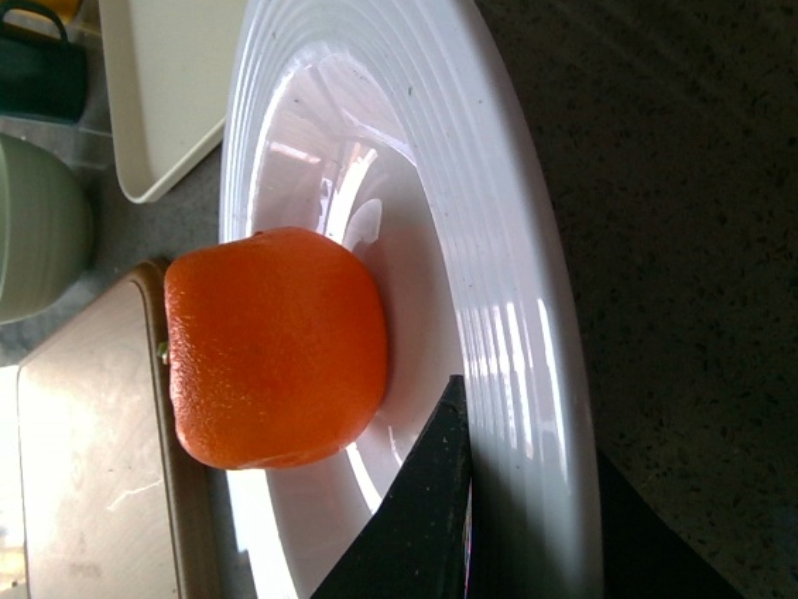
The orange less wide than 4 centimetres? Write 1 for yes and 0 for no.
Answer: 0
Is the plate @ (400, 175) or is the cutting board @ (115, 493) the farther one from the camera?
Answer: The cutting board
